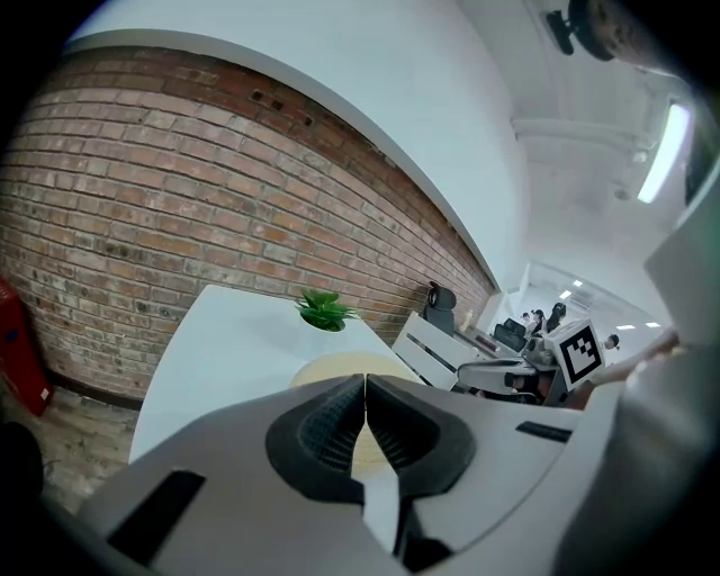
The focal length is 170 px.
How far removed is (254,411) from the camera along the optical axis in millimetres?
59

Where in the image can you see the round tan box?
[338, 365]

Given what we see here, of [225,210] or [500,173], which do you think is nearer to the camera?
[225,210]

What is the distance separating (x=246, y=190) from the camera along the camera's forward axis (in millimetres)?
424

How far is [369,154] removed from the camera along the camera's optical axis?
580 mm

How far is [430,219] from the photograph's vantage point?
0.909 metres

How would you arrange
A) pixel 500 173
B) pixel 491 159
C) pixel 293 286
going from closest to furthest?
pixel 293 286, pixel 491 159, pixel 500 173

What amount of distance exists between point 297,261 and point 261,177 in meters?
0.313

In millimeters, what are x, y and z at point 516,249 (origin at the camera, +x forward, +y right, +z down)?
(1877, 2183, -586)

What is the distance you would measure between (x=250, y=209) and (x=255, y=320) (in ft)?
1.130

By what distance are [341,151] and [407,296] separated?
2.805 ft

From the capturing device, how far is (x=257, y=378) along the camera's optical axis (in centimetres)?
25.9

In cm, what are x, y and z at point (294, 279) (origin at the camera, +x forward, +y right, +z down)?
(62.5, -26.0, -4.2)

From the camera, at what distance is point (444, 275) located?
123.1 cm

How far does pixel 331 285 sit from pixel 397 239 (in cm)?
40.8

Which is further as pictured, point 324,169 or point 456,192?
point 456,192

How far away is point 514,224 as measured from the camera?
1498 mm

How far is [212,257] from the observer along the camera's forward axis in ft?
1.428
